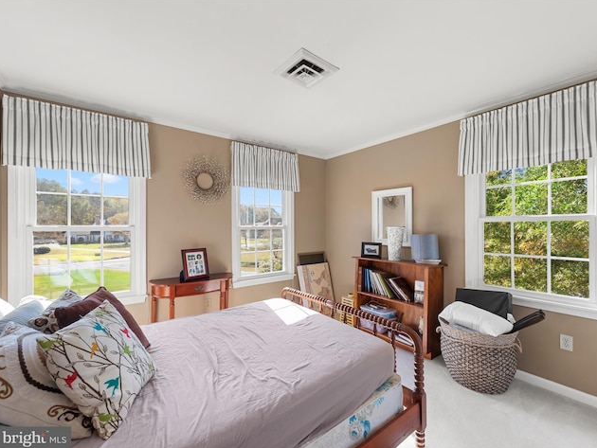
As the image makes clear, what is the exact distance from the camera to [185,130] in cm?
311

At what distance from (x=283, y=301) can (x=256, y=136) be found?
213 centimetres

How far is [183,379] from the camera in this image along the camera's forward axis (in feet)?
4.19

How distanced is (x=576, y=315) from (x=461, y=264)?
0.89m

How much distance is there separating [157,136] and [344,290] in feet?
10.4

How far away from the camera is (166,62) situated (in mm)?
1894

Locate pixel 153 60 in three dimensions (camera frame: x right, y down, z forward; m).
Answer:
(-1.00, -1.13, 1.87)

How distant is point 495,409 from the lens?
202cm

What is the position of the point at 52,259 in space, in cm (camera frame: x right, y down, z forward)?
(-226, 33, 250)

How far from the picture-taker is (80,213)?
2.63 m

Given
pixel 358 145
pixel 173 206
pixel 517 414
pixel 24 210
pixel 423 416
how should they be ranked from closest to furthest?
pixel 423 416, pixel 517 414, pixel 24 210, pixel 173 206, pixel 358 145

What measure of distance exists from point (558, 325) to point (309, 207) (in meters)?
3.02

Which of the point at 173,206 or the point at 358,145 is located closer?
the point at 173,206

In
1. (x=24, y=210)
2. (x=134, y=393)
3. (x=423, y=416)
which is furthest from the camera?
(x=24, y=210)

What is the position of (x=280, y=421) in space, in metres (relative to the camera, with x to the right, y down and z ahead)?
(-0.07, 0.79, 1.08)

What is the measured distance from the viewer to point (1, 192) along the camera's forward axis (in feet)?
7.30

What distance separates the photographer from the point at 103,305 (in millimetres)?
1365

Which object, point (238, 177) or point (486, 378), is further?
point (238, 177)

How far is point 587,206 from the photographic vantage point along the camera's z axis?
2143 mm

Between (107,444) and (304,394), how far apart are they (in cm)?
72

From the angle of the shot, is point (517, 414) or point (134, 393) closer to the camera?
point (134, 393)

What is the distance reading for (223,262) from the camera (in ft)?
11.1

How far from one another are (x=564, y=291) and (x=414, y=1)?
253cm
